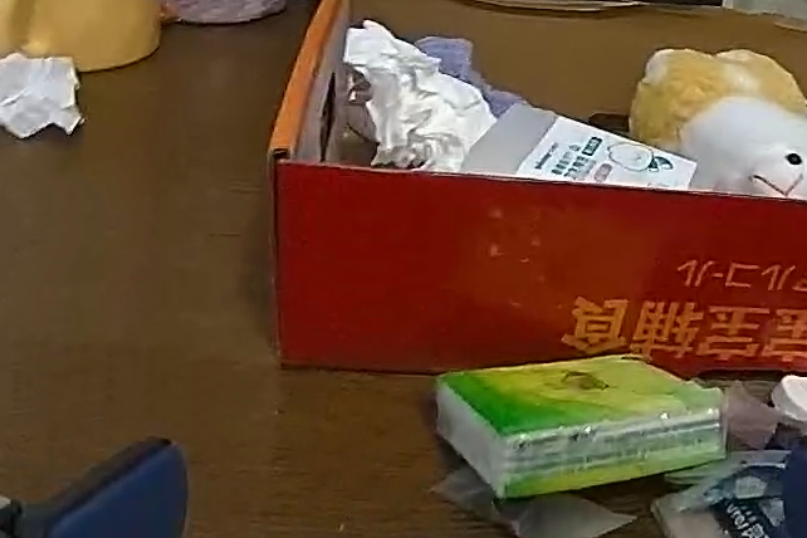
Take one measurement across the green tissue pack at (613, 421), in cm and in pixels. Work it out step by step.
Actual span ≈ 7.4 cm
Endpoints: (445, 440), (720, 409)
Apparent span = √((720 - 445)² + (440 - 409)²) = 277 px
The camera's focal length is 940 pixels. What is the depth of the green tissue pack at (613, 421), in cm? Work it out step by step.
Distance = focal length · actual span / apparent span = 940 · 7.4 / 277 = 25.1 cm
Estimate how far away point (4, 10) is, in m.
0.436
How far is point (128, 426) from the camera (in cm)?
25.5
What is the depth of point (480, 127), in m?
0.383
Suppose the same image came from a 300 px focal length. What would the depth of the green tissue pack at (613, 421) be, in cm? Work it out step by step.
Distance = focal length · actual span / apparent span = 300 · 7.4 / 277 = 8.0 cm
